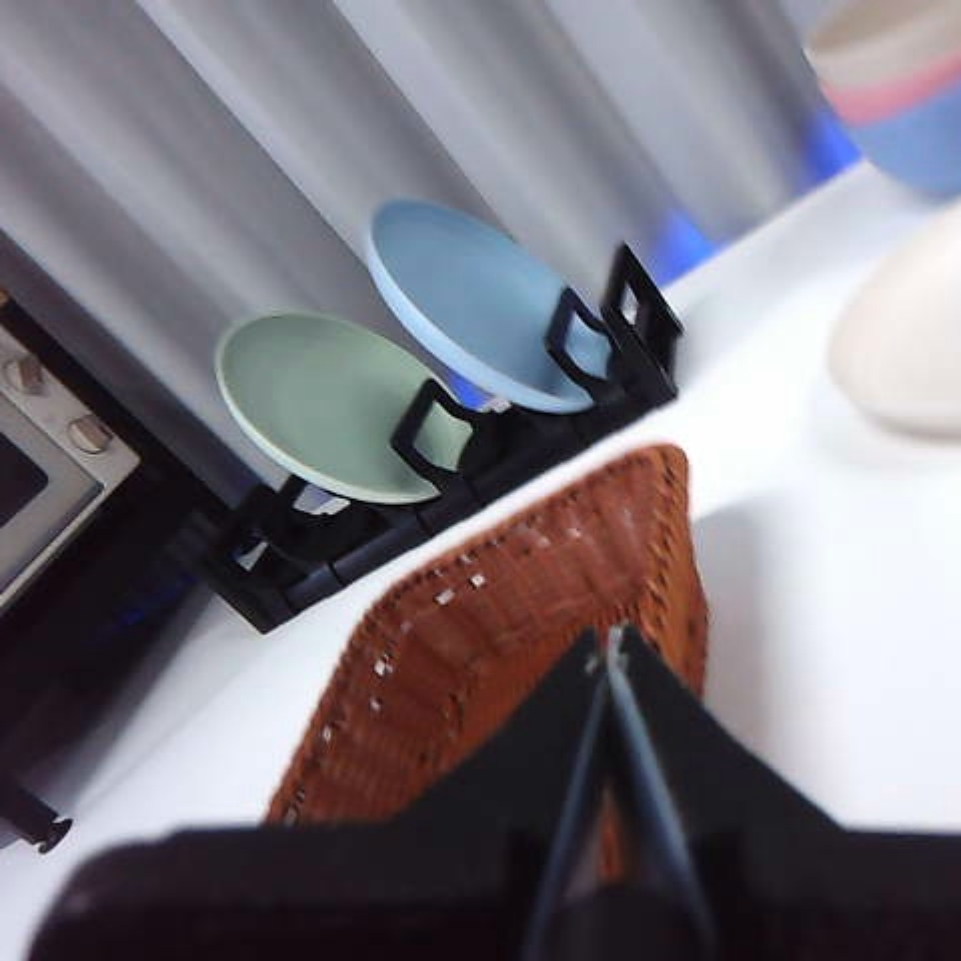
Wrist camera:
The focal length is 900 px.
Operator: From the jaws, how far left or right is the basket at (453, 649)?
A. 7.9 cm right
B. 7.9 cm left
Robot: B
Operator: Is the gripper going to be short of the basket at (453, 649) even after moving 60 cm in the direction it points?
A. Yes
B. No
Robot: B
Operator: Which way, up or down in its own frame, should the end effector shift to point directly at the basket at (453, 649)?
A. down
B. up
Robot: A
